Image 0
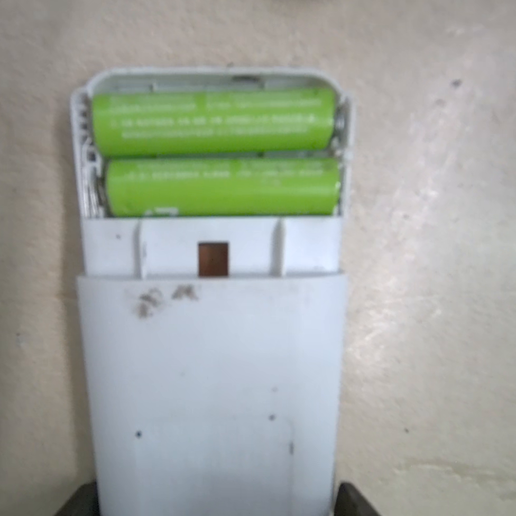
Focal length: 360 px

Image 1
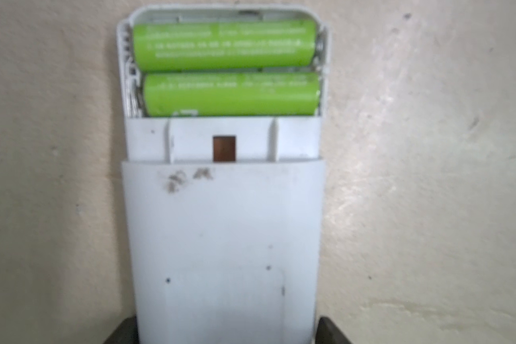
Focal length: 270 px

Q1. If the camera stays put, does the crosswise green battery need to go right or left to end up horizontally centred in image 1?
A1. Right.

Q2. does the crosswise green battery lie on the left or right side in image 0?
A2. Left.

